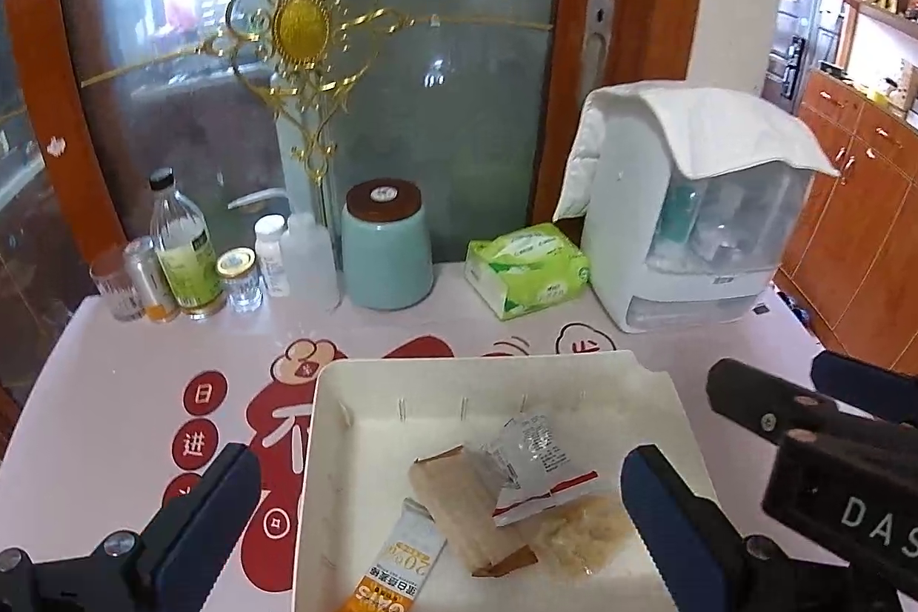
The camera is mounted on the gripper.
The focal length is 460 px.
Lengthwise, the green tissue pack comes in at around 5.8 inches.
Measured across, the teal canister comes to 3.9 inches.
A grasp on the green tissue pack requires a jaw opening of about 3.9 inches.
The true length of the teal canister, not its pixel size, is 6.1 inches.
Measured from the camera, the white tray is 16.8 inches away.
